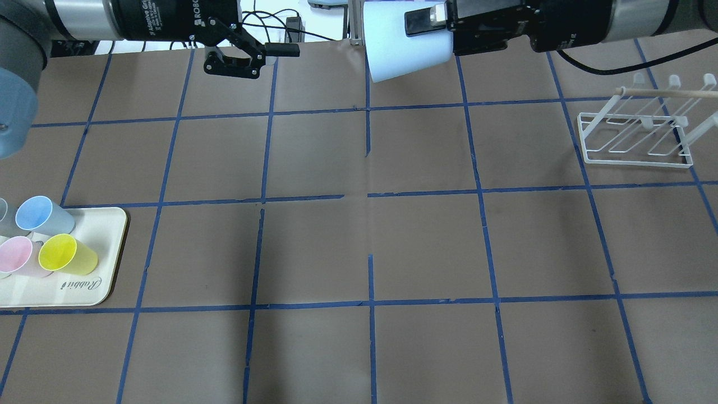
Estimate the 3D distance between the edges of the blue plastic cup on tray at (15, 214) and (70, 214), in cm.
9.3
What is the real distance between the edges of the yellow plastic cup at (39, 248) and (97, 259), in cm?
10.2
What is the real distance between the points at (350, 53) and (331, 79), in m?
0.095
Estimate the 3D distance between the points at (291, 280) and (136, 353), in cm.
33.1
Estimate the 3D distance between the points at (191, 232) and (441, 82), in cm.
70.3
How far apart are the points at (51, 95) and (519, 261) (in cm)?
126.0
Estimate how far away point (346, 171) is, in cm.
91.0
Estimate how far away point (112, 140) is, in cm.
98.9
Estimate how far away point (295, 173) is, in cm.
91.7
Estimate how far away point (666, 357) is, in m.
0.719
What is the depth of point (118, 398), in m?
0.741
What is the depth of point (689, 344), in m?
0.723
